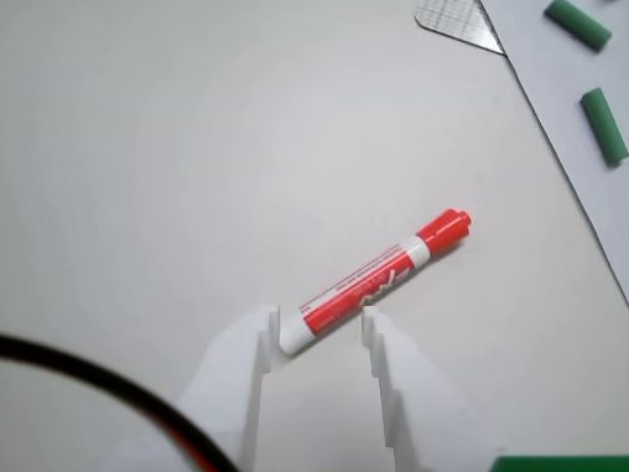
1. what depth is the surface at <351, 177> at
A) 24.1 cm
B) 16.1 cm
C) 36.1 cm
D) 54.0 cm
A
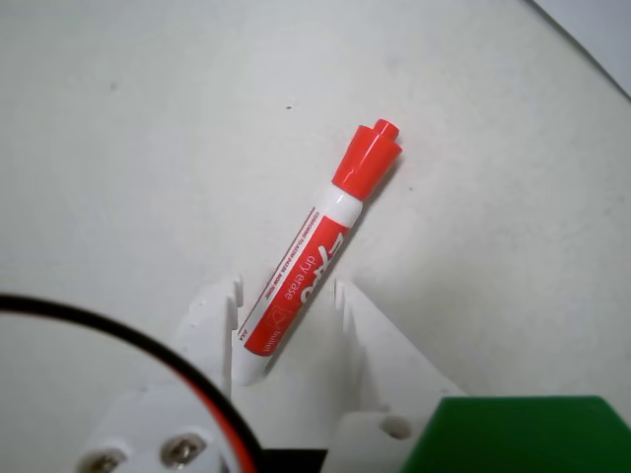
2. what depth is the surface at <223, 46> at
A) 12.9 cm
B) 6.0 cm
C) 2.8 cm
A
